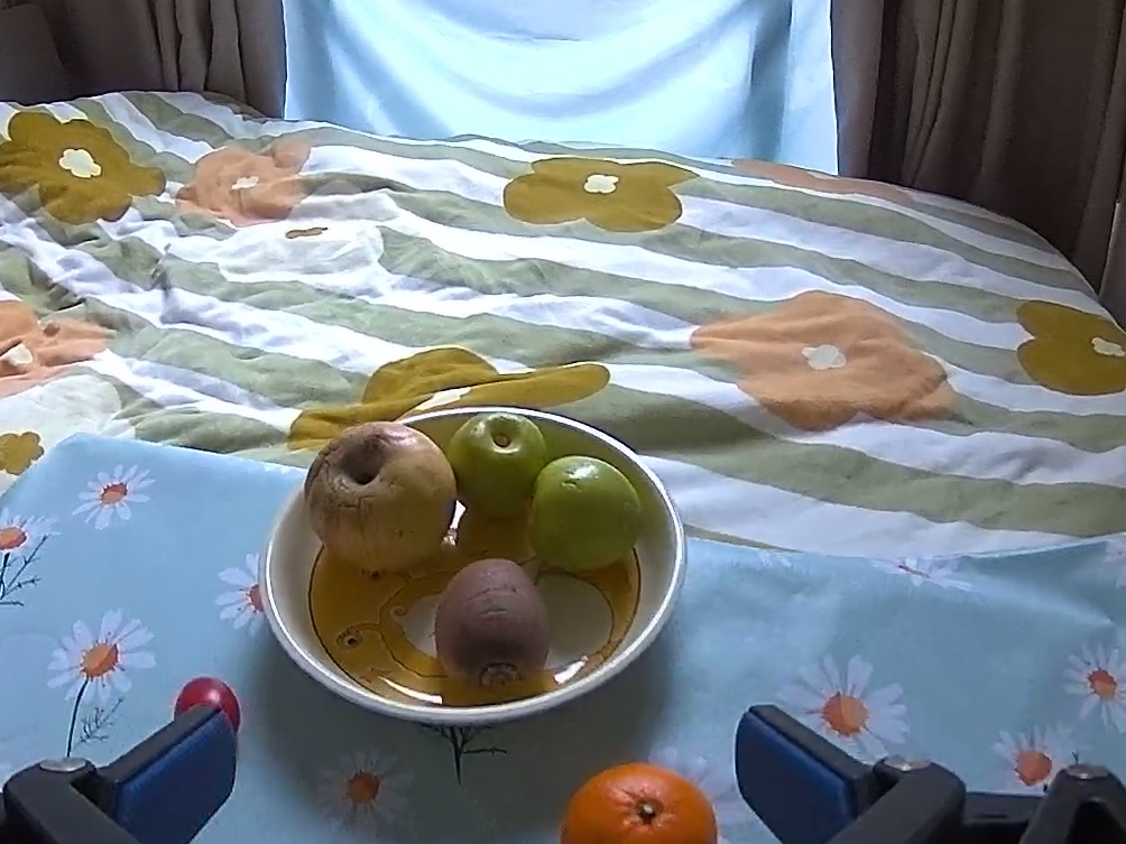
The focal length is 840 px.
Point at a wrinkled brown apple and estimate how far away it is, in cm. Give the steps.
Location: (377, 495)
Opposite edges: (380, 422), (380, 575)
Apparent size = 575 - 422 = 153 px
Real size ≈ 7.2 cm
Distance from the camera = focal length × real size / apparent size = 840 × 7.2 / 153 = 39.5 cm
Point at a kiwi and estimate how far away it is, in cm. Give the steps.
Location: (492, 619)
Opposite edges: (435, 613), (552, 638)
Apparent size = √((552 - 435)² + (638 - 613)²) = 120 px
Real size ≈ 5.1 cm
Distance from the camera = focal length × real size / apparent size = 840 × 5.1 / 120 = 35.7 cm
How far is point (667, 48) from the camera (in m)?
1.36
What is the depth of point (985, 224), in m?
1.09
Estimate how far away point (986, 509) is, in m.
0.65
